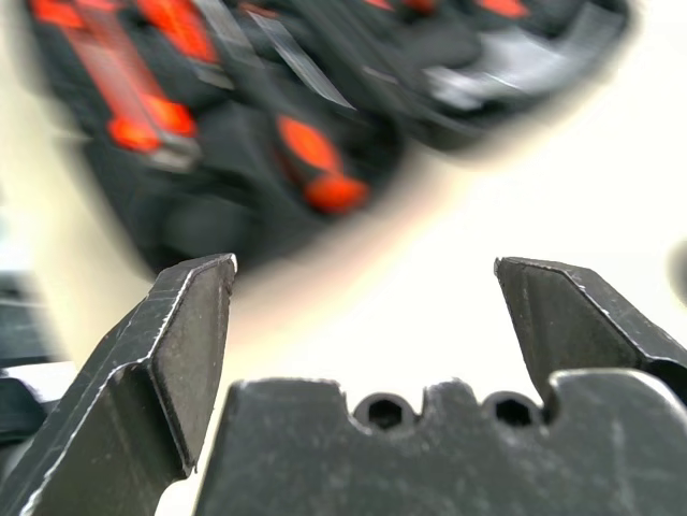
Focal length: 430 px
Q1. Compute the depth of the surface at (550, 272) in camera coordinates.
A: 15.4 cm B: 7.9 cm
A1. B

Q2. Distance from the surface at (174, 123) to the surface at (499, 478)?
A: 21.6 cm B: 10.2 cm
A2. A

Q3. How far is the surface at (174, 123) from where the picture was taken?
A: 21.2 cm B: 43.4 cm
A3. A

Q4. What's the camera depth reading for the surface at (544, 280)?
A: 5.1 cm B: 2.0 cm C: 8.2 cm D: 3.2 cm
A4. C

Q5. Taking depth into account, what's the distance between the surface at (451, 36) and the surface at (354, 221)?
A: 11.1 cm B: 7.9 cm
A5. A

